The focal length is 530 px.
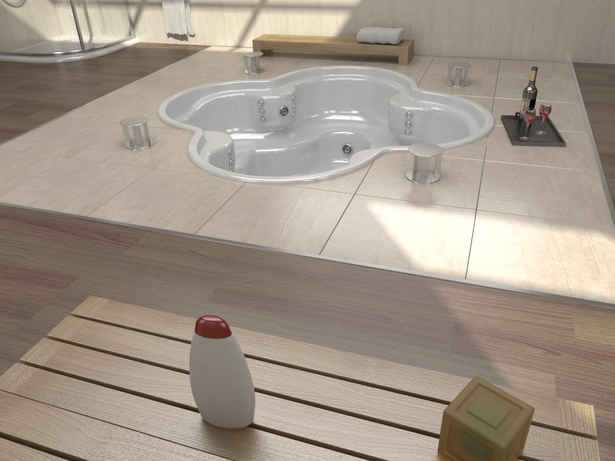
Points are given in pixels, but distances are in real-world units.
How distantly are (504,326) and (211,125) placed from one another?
109 inches

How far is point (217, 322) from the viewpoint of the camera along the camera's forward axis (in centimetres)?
96

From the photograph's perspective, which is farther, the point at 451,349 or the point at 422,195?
the point at 422,195

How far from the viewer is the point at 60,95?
12.0 feet

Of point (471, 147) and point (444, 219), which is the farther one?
point (471, 147)

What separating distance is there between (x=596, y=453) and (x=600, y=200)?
1414 mm

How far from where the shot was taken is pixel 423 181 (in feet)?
7.67

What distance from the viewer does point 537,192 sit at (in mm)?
2226

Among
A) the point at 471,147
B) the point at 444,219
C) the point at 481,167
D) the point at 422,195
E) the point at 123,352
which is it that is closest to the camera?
the point at 123,352

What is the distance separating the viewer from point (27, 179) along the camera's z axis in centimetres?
251

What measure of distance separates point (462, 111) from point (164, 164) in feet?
5.97

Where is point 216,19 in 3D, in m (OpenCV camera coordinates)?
(-0.81, -1.88, 4.74)

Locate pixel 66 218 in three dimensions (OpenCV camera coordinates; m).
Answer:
(-0.98, -0.05, 2.17)

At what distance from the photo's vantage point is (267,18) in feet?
15.0

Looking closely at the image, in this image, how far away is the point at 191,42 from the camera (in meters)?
4.93

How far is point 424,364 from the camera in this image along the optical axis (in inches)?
55.8

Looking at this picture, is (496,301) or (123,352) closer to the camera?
(123,352)

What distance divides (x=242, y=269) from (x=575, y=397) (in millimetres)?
1056

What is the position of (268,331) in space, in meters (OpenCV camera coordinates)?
(-0.11, 0.29, 1.55)

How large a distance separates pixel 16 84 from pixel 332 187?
2930 mm

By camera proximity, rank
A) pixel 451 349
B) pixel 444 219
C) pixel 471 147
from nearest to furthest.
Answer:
pixel 451 349 → pixel 444 219 → pixel 471 147

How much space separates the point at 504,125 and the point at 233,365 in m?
2.38

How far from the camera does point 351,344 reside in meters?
1.49
